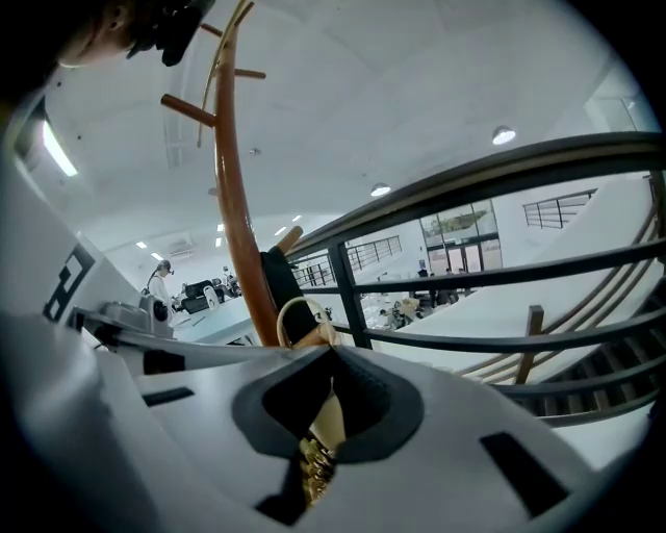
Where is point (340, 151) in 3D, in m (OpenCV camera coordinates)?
(0.140, -2.546, 3.001)

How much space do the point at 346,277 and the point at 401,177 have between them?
499.2 cm

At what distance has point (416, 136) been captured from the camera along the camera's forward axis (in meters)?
2.75

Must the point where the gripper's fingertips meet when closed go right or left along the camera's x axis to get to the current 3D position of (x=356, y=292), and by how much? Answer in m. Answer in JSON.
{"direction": "right", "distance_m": 0.082}

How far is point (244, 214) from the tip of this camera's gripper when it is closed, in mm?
145

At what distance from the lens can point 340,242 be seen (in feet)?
1.66

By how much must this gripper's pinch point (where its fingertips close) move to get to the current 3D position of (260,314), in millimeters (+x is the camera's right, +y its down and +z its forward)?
(-70, -3, 46)

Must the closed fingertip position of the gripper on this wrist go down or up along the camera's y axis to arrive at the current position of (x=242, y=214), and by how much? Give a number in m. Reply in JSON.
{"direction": "up", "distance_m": 0.108}

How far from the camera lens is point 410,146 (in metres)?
3.03

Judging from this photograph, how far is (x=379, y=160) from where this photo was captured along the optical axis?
346.2cm

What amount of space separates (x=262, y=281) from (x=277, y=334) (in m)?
0.06

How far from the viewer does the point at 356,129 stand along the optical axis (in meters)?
2.51

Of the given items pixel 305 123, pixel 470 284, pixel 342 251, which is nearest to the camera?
pixel 470 284

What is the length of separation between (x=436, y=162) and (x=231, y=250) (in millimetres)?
5534

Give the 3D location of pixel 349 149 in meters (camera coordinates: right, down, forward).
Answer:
(0.324, -2.599, 2.986)

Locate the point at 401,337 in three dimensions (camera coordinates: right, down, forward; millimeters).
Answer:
(218, 231, 465)

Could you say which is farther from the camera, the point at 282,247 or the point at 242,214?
the point at 282,247

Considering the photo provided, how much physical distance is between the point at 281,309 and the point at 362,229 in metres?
0.34

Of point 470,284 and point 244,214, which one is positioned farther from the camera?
point 470,284

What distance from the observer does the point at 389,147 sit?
3.05 meters

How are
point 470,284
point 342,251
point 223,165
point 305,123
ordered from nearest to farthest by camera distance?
point 223,165, point 470,284, point 342,251, point 305,123

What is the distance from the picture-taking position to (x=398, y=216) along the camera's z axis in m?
0.35

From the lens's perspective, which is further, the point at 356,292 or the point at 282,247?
the point at 356,292

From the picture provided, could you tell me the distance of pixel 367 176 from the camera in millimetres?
3944

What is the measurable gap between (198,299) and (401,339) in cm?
199.1

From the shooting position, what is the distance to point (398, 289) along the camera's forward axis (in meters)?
0.42

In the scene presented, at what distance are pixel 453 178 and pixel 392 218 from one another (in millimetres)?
161
